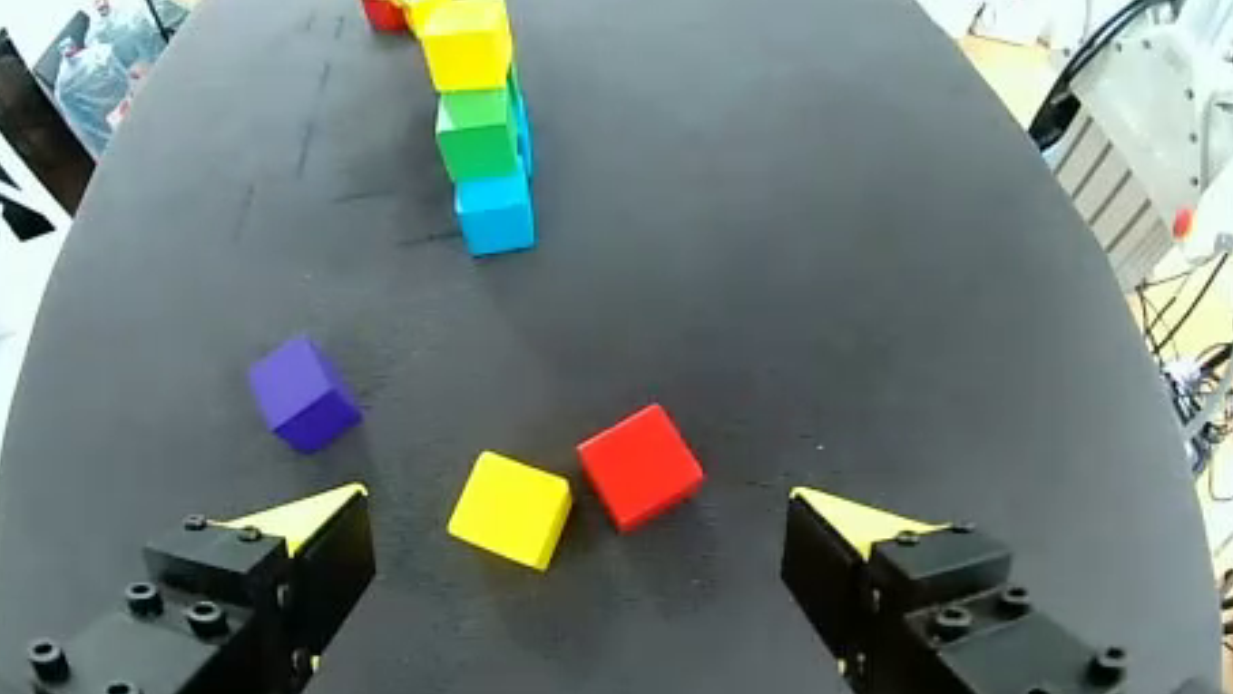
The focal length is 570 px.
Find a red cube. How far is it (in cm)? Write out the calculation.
Pixel: (638, 464)
Opposite edges: (597, 492), (683, 441)
Size in the image = sqrt((683 - 597)**2 + (492 - 441)**2) = 100 px
True size ~ 3.3 cm
Depth = focal length * true size / size in the image = 570 * 3.3 / 100 = 18.8 cm
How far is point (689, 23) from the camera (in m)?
0.354
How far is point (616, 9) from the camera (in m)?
0.368
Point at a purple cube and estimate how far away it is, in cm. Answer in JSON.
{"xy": [300, 393], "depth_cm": 19.6}
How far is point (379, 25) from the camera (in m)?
0.374
